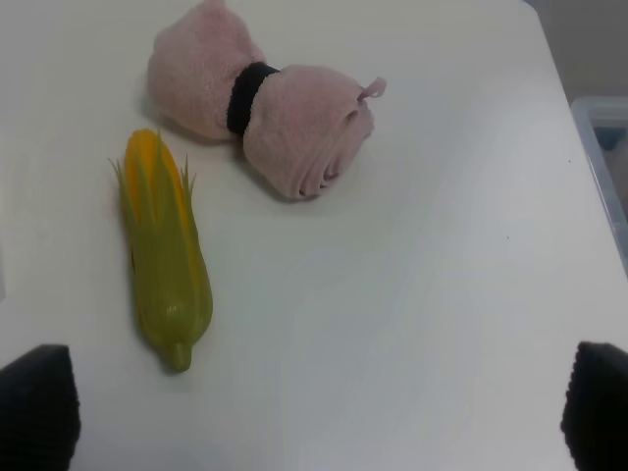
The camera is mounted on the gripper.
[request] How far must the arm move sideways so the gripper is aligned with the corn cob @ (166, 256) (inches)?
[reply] left: 3.6
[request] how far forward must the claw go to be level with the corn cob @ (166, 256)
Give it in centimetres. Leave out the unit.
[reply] 25.8
